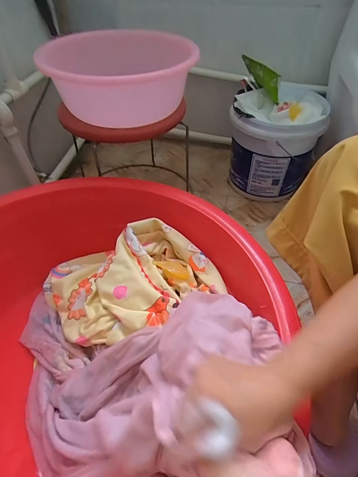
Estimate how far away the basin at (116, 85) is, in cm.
61.9
